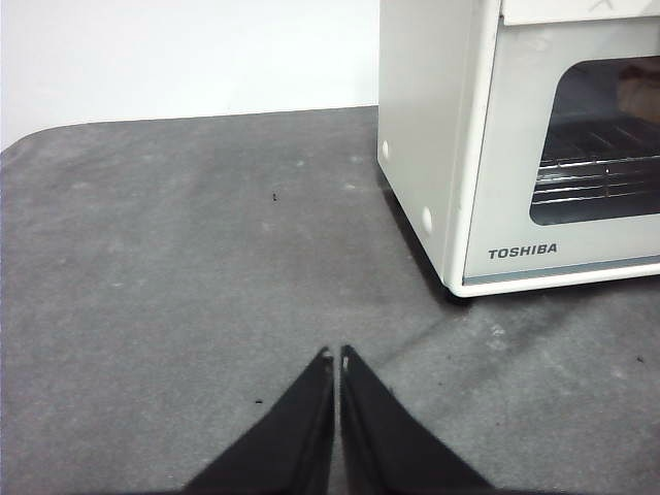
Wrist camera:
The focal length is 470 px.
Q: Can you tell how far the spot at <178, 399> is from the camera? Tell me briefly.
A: Roughly 25.9 cm.
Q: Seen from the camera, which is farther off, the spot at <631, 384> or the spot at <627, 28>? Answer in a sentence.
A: My answer is the spot at <631, 384>.
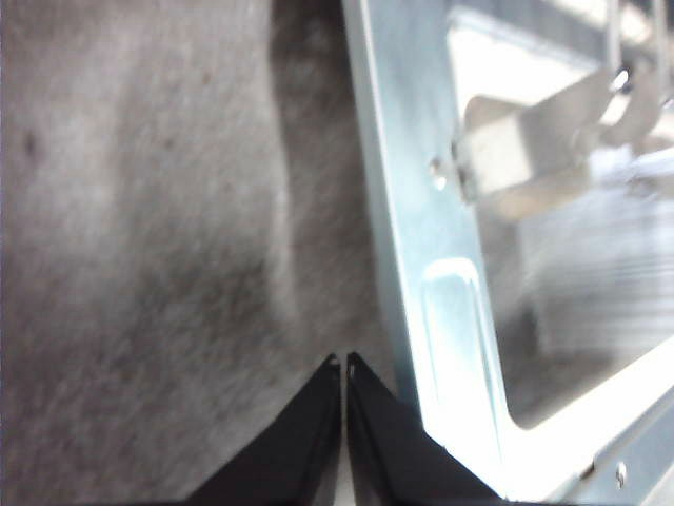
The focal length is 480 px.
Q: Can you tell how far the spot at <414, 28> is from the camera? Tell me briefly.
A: Roughly 11.1 cm.
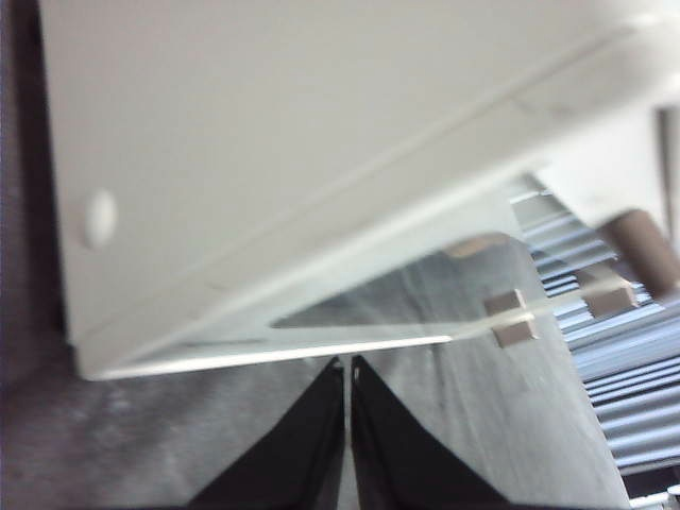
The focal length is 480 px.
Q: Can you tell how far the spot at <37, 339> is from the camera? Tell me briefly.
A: Roughly 18.1 cm.
